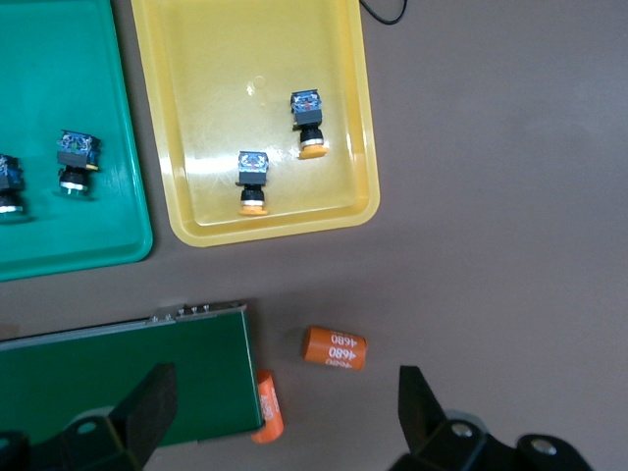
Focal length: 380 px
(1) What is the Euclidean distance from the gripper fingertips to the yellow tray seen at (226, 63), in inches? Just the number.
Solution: 16.9
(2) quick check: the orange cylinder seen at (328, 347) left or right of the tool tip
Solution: right
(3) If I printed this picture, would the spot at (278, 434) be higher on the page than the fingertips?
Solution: no
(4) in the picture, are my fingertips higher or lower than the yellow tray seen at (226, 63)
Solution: lower
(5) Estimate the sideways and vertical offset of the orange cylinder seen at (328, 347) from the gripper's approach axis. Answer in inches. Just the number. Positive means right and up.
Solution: 1.1, -4.7
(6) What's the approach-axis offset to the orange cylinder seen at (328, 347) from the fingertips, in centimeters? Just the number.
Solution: 31.4
